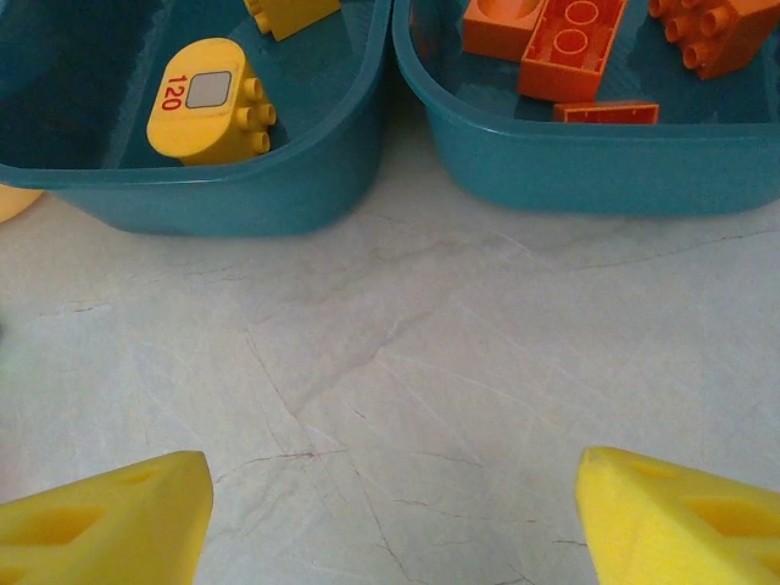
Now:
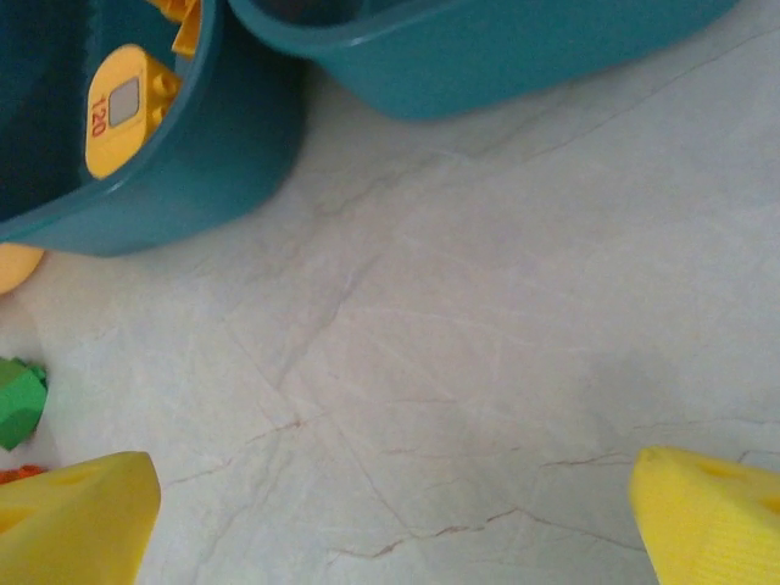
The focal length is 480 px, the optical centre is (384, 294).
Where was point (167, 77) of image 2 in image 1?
[258, 82]
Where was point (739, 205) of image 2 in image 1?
[745, 355]
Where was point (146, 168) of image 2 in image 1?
[270, 172]
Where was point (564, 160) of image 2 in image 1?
[613, 278]
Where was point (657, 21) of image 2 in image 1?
[721, 198]
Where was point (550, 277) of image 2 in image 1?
[586, 373]
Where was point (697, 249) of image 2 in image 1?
[710, 381]
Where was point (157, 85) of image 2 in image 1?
[248, 87]
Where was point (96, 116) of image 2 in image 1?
[172, 91]
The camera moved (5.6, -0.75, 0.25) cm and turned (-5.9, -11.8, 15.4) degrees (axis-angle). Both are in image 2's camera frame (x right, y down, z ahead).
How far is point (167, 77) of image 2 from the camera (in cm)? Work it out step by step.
Same point in image 1: (258, 82)
Lens distortion: small
With the camera's turn undone = (258, 82) rotated by (5.9, 11.8, -15.4) degrees = (297, 60)
Shift in x = 297 − 167 = 130 px
Pixels from centre = 297 − 384 = -87 px
Depth = (focal length × move right − pixels from centre × move ahead) ÷ shift = (480 × 5.6 − (-87) × 0.25) ÷ 130 = (2688 − (-21.75)) ÷ 130 = 2709.75 ÷ 130 = 20.8 cm
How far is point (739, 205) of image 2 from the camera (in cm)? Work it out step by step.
Same point in image 1: (745, 355)
Lens distortion: small
With the camera's turn undone = (745, 355) rotated by (5.9, 11.8, -15.4) degrees = (929, 179)
Shift in x = 929 − 739 = 190 px
Pixels from centre = 929 − 384 = 545 px
Depth = (focal length × move right − pixels from centre × move ahead) ÷ shift = (480 × 5.6 − 545 × 0.25) ÷ 190 = (2688 − 136.25) ÷ 190 = 2551.75 ÷ 190 = 13.4 cm
